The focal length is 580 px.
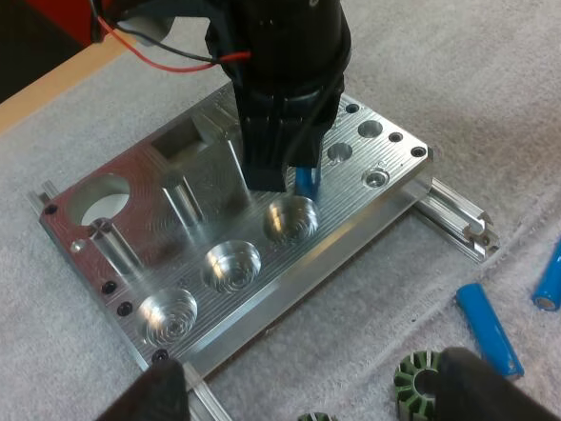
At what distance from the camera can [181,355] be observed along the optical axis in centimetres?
35.0

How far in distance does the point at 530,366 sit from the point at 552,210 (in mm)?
125

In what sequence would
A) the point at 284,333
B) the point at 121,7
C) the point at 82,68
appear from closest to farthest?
1. the point at 121,7
2. the point at 284,333
3. the point at 82,68

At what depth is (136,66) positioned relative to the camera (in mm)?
632

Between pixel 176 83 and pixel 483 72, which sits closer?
pixel 483 72

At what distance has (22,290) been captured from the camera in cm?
47.5

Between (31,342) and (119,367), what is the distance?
79mm

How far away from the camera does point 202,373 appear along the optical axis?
37.3 cm

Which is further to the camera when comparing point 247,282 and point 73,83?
point 73,83

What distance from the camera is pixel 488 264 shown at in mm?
410

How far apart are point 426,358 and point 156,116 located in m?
0.362

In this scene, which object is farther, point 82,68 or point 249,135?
point 82,68

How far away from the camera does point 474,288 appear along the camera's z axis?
1.271ft

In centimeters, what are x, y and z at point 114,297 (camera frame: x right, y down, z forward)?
(-10.9, 5.8, 38.5)

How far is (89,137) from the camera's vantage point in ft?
1.889

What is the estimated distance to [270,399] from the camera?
382 millimetres

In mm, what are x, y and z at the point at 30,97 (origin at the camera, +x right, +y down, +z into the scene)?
(-270, -122, 637)

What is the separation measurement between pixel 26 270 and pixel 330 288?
256 millimetres

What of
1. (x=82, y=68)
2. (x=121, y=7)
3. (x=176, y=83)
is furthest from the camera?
(x=82, y=68)

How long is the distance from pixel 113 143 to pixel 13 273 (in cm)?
15.3

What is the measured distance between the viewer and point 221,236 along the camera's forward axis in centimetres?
40.0

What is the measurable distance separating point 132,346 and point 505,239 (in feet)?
0.881

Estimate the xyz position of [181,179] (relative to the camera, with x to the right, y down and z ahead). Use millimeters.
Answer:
(-65, -20, 379)
